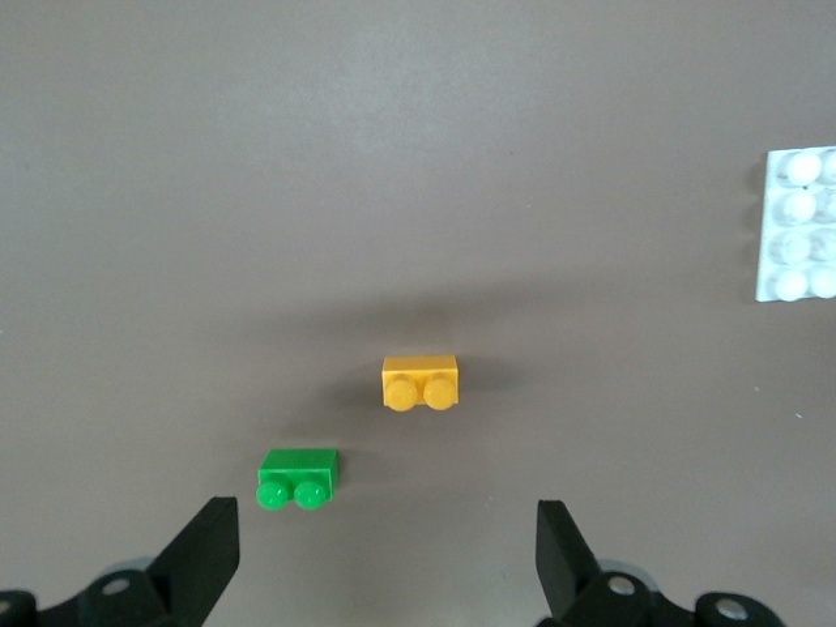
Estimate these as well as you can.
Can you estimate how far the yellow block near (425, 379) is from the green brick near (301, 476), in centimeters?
About 13.8 cm apart.
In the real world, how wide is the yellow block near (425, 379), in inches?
The yellow block near (425, 379): about 2.4 in.
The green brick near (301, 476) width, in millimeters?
roughly 67 mm
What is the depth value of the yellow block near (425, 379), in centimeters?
Looks like 41.3 cm.
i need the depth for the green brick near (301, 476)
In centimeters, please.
Depth: 43.4 cm.
